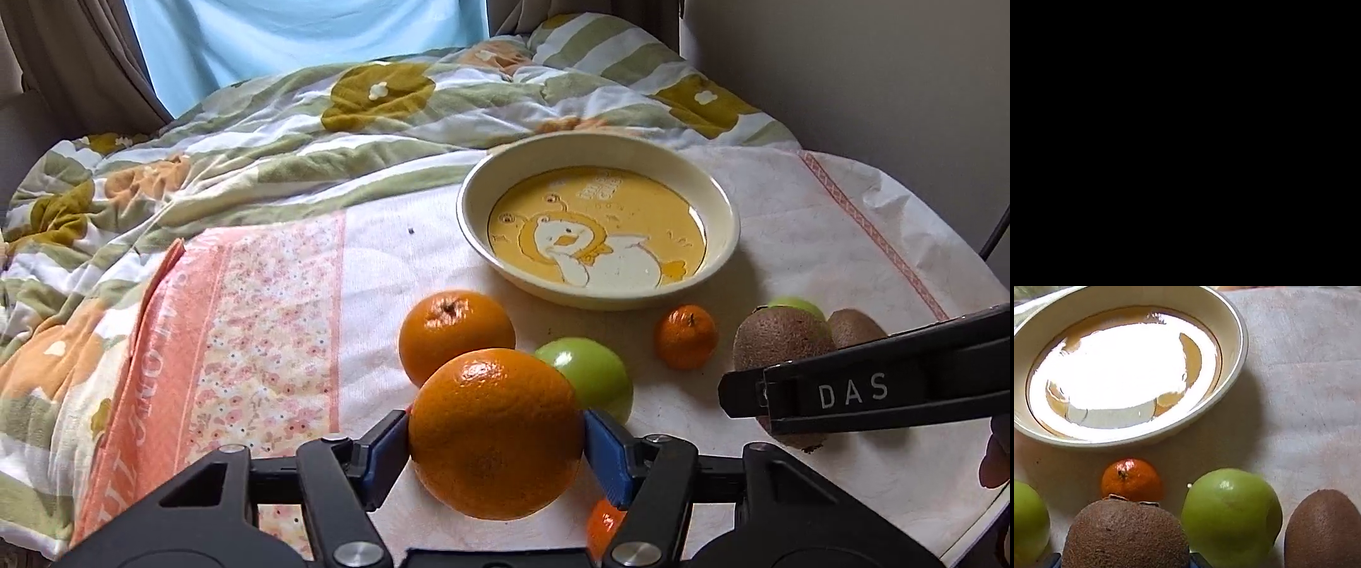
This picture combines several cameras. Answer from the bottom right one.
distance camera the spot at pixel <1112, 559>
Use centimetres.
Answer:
11.0
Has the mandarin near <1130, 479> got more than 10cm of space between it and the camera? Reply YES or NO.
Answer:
YES
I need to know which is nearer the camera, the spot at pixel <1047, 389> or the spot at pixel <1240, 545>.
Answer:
spot at pixel <1240, 545>
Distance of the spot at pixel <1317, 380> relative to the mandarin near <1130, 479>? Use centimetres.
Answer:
17.1
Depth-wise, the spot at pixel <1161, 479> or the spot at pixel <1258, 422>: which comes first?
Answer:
spot at pixel <1161, 479>
